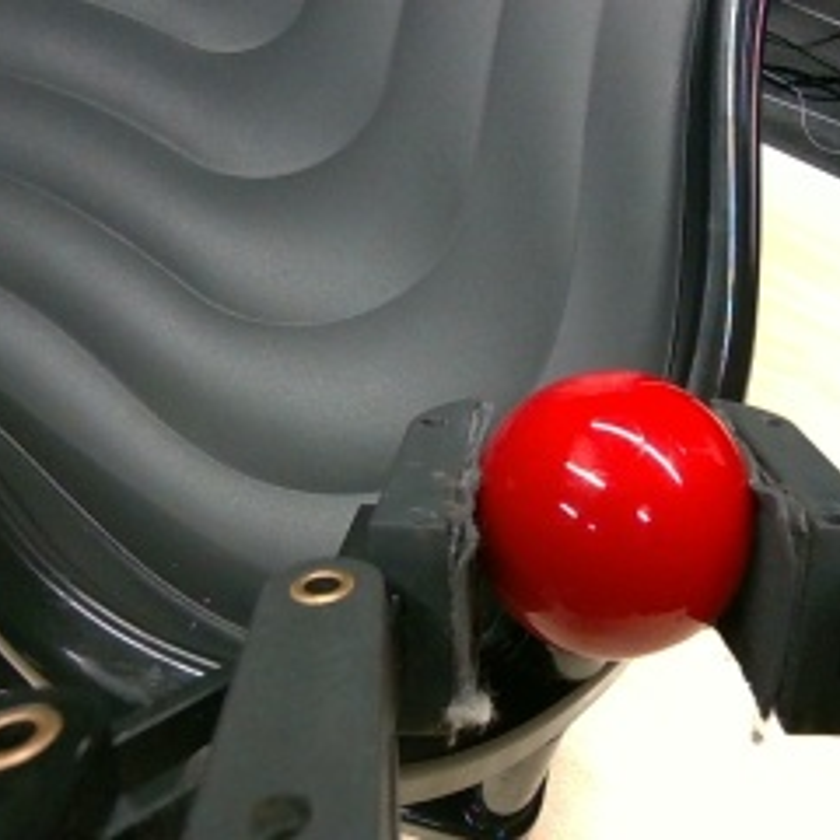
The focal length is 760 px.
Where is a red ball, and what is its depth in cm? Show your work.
Pixel: (614, 498)
Edge pixels: (616, 372), (616, 656)
Size in pixels = 656 - 372 = 284 px
Physical size ≈ 3.3 cm
Depth = focal length * physical size / size in pixels = 760 * 3.3 / 284 = 8.8 cm
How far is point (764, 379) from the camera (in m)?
0.302
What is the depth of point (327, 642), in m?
0.062
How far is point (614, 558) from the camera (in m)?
0.080
